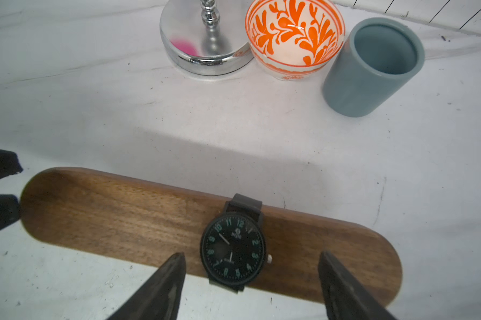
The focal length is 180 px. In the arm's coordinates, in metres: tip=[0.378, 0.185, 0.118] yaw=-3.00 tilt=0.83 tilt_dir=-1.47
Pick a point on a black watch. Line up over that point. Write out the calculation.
Black watch: pixel (232, 247)
Spot straight below the gripper: (250, 259)
Offset right in the image: about -0.010 m
Offset up in the image: about 0.006 m
Image right, in the arm's axes = (cos(yaw), sin(yaw)) = (cos(-3.00), sin(-3.00)) = (-0.990, -0.141)
Image up, in the arm's axes = (-sin(yaw), cos(yaw)) = (0.141, -0.990)
Move = offset right * image right + offset up * image up = -0.010 * (-0.990, -0.141) + 0.006 * (0.141, -0.990) = (0.011, -0.005) m
New position = tip + move = (0.378, 0.185) + (0.011, -0.005) = (0.389, 0.180) m
Length of the move = sqrt(0.011^2 + (-0.005)^2) = 0.012 m
Lined up to begin with (within 0.02 m)? 0.012 < 0.02, so yes
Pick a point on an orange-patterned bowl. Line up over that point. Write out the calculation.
Orange-patterned bowl: pixel (295, 36)
Spot straight below the gripper: (250, 259)
Offset right in the image: about 0.063 m
Offset up in the image: about 0.255 m
Image right, in the arm's axes = (cos(yaw), sin(yaw)) = (cos(-3.00), sin(-3.00)) = (-0.990, -0.141)
Image up, in the arm's axes = (-sin(yaw), cos(yaw)) = (0.141, -0.990)
Move = offset right * image right + offset up * image up = 0.063 * (-0.990, -0.141) + 0.255 * (0.141, -0.990) = (-0.026, -0.261) m
New position = tip + move = (0.378, 0.185) + (-0.026, -0.261) = (0.352, -0.076) m
Length of the move = sqrt((-0.026)^2 + (-0.261)^2) = 0.262 m
Lined up to begin with (within 0.02 m)? 0.262 >= 0.02, so no
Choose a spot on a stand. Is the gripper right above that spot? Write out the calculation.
Stand: pixel (112, 220)
Spot straight below the gripper: (250, 259)
Offset right in the image: about -0.093 m
Offset up in the image: about 0.020 m
Image right, in the arm's axes = (cos(yaw), sin(yaw)) = (cos(-3.00), sin(-3.00)) = (-0.990, -0.141)
Image up, in the arm's axes = (-sin(yaw), cos(yaw)) = (0.141, -0.990)
Move = offset right * image right + offset up * image up = -0.093 * (-0.990, -0.141) + 0.020 * (0.141, -0.990) = (0.095, -0.007) m
New position = tip + move = (0.378, 0.185) + (0.095, -0.007) = (0.473, 0.178) m
Length of the move = sqrt(0.095^2 + (-0.007)^2) = 0.095 m
Lined up (within 0.02 m)? 0.095 >= 0.02, so no
